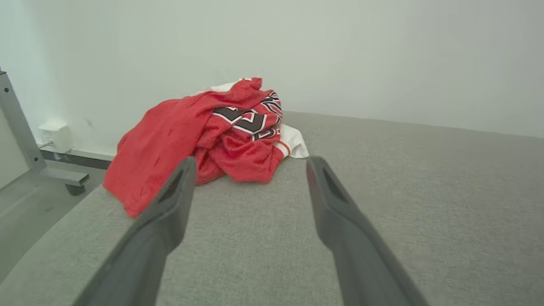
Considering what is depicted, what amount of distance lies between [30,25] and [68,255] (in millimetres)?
843

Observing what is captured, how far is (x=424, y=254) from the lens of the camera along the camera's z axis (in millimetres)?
249

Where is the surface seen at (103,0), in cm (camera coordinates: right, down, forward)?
(-43.1, -39.2, 65.9)

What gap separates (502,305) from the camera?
212 mm

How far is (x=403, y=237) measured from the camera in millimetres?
263

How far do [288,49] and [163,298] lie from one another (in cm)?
57.7

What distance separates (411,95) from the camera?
2.117 ft

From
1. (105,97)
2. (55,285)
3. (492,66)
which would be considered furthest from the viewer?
(105,97)

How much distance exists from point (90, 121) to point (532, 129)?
118.0 cm

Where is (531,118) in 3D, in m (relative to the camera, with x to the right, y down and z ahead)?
(0.567, -0.075, 0.622)

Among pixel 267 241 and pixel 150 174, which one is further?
pixel 150 174

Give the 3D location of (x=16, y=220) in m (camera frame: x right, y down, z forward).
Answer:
(-0.754, 0.200, 0.718)

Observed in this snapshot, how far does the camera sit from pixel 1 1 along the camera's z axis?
664mm

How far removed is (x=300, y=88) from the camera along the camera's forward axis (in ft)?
2.224

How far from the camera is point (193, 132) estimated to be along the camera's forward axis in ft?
0.994

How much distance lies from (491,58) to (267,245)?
0.631 metres

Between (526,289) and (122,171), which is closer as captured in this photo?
(526,289)

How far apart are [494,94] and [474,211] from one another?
1.514 feet

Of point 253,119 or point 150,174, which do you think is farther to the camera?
point 253,119

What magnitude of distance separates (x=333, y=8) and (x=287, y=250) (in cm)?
53.7

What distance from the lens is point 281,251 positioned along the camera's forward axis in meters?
0.248

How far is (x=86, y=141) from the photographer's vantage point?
0.873 metres

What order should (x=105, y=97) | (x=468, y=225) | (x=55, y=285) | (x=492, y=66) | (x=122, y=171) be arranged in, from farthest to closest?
(x=105, y=97)
(x=492, y=66)
(x=122, y=171)
(x=468, y=225)
(x=55, y=285)
